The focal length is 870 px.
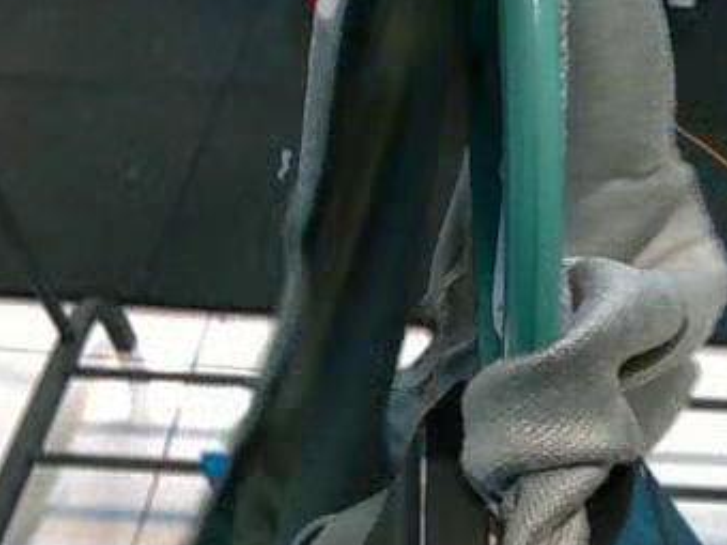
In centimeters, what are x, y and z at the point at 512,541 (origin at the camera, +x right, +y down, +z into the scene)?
(1.2, 2.3, 7.1)

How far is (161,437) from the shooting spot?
93.0cm

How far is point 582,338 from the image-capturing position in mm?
77

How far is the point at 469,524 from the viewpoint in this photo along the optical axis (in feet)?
0.240

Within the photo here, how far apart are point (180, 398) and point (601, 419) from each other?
0.913 meters

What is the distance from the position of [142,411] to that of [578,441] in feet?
3.017

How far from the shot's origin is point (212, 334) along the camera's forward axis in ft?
3.304

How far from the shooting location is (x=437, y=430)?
3.14 inches

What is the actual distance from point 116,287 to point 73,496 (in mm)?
262

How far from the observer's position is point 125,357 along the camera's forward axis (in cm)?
99.1

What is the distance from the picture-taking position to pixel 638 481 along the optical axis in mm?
79

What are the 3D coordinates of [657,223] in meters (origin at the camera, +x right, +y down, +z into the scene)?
(0.046, -0.008, 0.132)

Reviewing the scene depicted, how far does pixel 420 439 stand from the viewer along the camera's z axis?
0.079m
